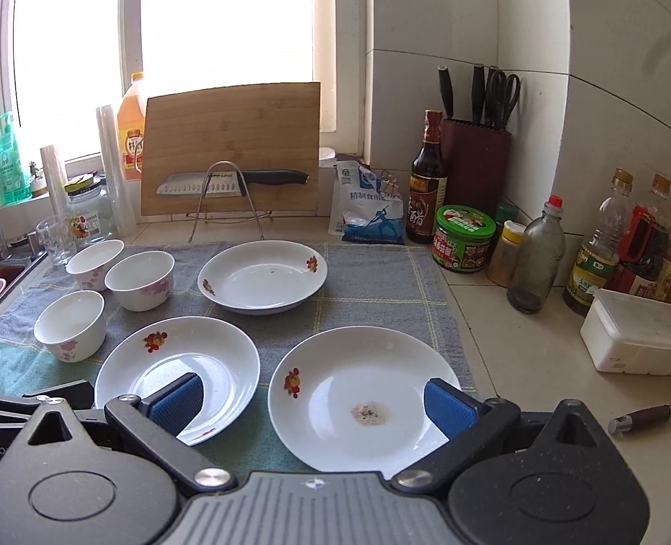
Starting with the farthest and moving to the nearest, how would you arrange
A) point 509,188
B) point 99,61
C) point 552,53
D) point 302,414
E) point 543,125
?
point 99,61 > point 509,188 > point 543,125 > point 552,53 > point 302,414

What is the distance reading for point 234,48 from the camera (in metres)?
0.66

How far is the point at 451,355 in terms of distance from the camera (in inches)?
15.17

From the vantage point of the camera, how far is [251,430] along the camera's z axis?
0.29m

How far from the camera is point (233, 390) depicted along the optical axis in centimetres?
32.2

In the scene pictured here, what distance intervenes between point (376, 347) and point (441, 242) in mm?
260

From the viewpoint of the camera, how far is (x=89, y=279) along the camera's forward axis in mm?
437

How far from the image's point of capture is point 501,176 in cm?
57.1

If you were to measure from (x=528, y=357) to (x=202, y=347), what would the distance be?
1.328 feet

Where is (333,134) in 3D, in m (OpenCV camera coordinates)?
(-0.001, -0.314, 0.740)

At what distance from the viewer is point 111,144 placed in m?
0.56

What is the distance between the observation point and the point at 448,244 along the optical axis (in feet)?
1.77

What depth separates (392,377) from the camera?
34.9cm

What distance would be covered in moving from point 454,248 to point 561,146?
24.5 centimetres

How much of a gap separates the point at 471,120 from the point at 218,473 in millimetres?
721

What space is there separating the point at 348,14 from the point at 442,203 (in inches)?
18.01

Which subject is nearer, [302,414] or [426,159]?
[302,414]

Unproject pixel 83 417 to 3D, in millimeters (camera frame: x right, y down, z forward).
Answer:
(-68, 38, 68)

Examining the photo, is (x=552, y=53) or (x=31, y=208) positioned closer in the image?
(x=552, y=53)

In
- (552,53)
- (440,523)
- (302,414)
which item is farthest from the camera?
(552,53)

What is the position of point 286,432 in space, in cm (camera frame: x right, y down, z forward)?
(-4.1, 13.7, 27.1)

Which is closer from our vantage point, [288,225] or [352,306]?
[352,306]

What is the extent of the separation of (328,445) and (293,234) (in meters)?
0.45
